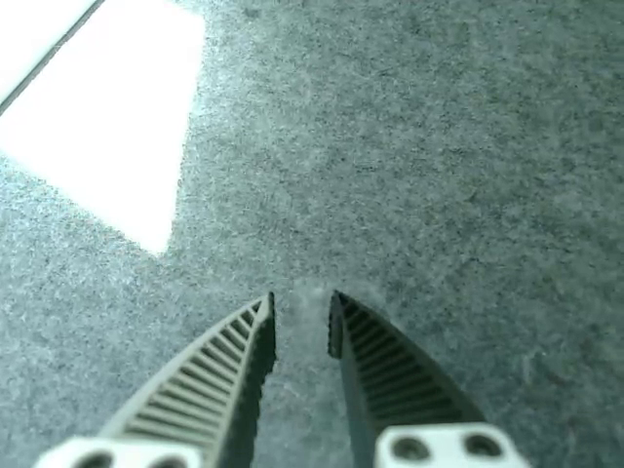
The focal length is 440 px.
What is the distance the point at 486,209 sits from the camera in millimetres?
204

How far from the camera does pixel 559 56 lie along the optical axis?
23.8cm

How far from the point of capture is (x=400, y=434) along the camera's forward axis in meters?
0.076

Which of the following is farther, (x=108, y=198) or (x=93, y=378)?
(x=108, y=198)

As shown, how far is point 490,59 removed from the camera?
23.8cm

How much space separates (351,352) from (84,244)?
153 mm

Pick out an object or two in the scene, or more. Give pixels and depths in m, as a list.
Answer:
- grey mat (439,146): 0.218 m

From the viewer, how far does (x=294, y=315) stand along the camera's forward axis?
0.620 ft

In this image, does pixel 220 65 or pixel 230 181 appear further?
pixel 220 65

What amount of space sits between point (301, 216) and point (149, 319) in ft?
0.265

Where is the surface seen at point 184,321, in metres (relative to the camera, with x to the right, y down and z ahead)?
(-0.054, 0.037, 0.190)

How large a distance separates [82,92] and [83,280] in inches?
4.17

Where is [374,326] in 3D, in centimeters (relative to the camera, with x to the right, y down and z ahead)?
(1.7, 2.4, 11.5)

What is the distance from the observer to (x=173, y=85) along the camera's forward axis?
0.237 m

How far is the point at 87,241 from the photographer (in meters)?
0.205

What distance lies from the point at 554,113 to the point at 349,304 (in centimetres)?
16.9

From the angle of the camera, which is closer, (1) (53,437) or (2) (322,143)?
(1) (53,437)

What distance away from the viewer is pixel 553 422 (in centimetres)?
17.0
